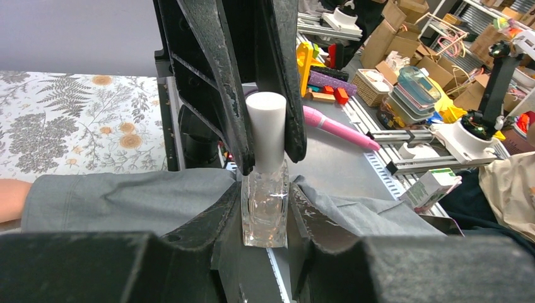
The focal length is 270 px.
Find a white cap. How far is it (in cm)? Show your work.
Location: (266, 103)
Endpoints: (265, 92), (265, 172)
Apparent size = 172 - 92 = 80 px
Actual size ~ 3.2 cm
Distance from the camera = focal length * actual size / apparent size = 270 * 3.2 / 80 = 10.8 cm
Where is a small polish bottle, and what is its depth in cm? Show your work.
Location: (264, 185)
Endpoints: (262, 247), (269, 92)
Apparent size = sqrt((269 - 262)**2 + (247 - 92)**2) = 155 px
Actual size ~ 7.0 cm
Distance from the camera = focal length * actual size / apparent size = 270 * 7.0 / 155 = 12.2 cm
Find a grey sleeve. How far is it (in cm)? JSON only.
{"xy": [151, 201], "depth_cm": 42.0}
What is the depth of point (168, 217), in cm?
41.5
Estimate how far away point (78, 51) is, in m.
0.626
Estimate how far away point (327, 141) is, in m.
0.711
